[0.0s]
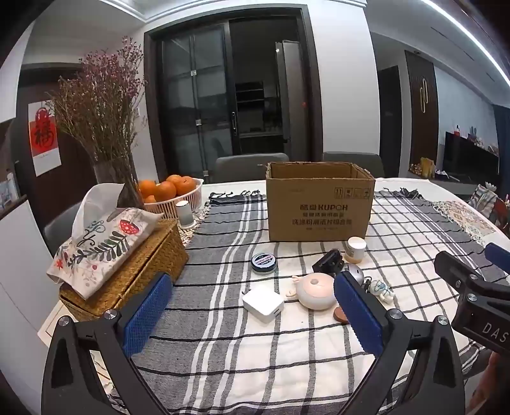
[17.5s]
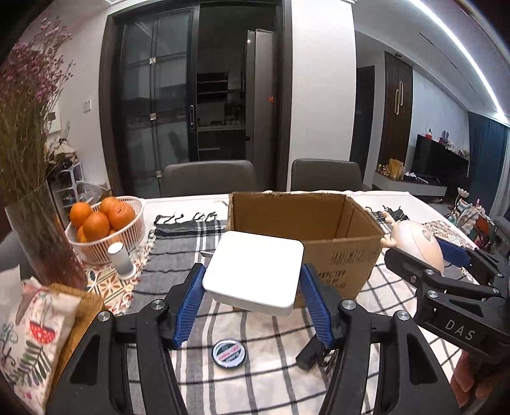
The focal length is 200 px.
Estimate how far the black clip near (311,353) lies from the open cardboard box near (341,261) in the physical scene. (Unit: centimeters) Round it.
approx. 13 cm

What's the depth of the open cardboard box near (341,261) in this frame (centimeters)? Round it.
approx. 25 cm

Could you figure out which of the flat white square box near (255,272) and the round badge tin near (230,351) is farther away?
the round badge tin

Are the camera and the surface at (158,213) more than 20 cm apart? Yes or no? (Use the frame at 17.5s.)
yes

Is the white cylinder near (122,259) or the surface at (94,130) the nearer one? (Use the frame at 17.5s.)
the white cylinder near (122,259)

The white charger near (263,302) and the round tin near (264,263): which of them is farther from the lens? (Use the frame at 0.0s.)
the round tin

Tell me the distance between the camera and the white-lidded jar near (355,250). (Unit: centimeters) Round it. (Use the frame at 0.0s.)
approx. 33 cm

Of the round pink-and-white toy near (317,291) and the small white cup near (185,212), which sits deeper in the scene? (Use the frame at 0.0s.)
the small white cup

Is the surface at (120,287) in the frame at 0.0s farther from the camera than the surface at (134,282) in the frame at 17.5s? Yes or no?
no

